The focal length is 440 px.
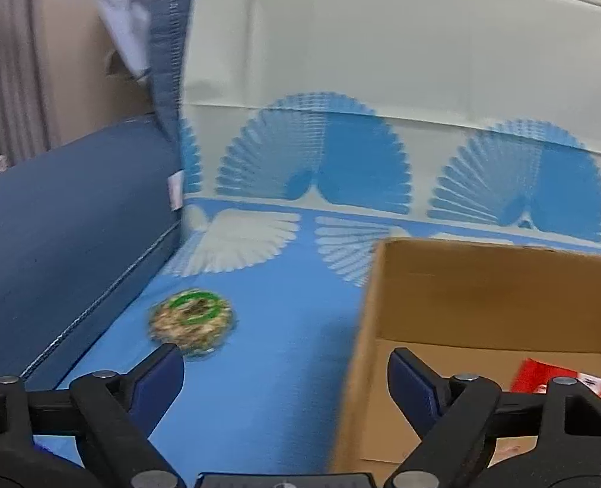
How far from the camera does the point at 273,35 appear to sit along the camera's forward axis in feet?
1.936

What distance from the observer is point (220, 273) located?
567 millimetres

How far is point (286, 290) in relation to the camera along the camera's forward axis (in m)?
0.526

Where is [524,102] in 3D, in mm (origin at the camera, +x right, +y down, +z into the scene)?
(312, -197, 541)

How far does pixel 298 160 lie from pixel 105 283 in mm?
315

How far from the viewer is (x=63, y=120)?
94.3 cm

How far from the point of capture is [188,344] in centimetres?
41.2

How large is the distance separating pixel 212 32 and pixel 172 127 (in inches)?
6.17

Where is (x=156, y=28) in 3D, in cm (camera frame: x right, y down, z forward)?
(-22.2, -33.9, 61.1)

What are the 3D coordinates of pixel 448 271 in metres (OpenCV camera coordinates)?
(0.121, 0.022, 0.351)

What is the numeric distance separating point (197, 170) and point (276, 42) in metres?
0.223

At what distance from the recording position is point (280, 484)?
0.187 ft

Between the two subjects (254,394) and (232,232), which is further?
(232,232)

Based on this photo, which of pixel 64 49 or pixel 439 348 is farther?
pixel 64 49

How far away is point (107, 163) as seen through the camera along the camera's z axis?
512 millimetres

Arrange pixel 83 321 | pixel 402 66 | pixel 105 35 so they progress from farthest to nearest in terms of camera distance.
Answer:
pixel 105 35, pixel 402 66, pixel 83 321

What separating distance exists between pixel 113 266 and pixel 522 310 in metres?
0.429

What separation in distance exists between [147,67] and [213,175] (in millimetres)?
216

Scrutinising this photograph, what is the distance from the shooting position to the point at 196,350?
416 mm

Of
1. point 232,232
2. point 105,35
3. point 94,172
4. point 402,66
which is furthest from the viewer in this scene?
point 105,35

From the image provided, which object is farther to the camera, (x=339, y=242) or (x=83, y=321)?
(x=339, y=242)

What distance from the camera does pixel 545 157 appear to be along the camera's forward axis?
1.813 ft

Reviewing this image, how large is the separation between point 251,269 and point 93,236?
0.693 feet
